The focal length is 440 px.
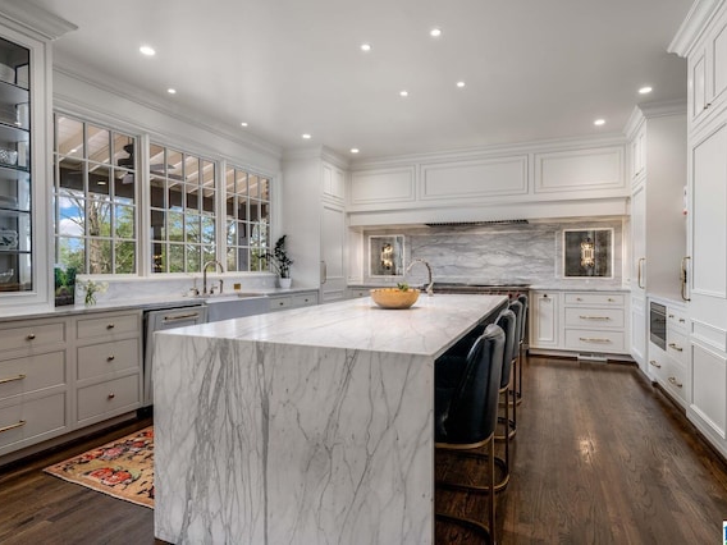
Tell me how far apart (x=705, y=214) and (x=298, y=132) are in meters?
4.08

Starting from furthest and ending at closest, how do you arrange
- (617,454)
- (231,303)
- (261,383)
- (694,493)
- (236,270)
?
(236,270) → (231,303) → (617,454) → (694,493) → (261,383)

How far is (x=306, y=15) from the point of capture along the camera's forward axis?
2.83m

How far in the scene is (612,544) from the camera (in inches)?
69.0

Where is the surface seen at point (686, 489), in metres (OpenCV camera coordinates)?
(1.64, 1.10, 2.19)

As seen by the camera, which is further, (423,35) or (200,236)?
(200,236)

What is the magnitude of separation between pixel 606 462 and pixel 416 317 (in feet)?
4.68

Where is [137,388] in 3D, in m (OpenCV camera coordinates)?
(-1.70, 0.87, 3.35)

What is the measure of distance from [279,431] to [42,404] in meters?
1.99

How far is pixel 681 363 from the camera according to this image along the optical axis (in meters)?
3.28

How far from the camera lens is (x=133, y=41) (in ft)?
10.3

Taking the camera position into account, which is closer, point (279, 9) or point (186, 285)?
point (279, 9)

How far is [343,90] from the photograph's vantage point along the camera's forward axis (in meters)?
3.99

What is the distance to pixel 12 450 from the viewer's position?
256 cm

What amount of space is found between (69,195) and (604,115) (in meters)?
5.12

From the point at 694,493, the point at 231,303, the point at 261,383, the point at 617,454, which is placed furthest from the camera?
the point at 231,303

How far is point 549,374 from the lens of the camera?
462 centimetres

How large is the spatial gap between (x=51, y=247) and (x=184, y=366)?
1.91m

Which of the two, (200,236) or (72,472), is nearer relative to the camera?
(72,472)

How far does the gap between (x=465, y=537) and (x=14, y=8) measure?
12.5 ft

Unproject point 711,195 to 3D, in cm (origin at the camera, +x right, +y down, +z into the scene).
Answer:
(213, -47, 264)

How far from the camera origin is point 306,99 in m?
4.22

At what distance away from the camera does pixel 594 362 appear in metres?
5.15
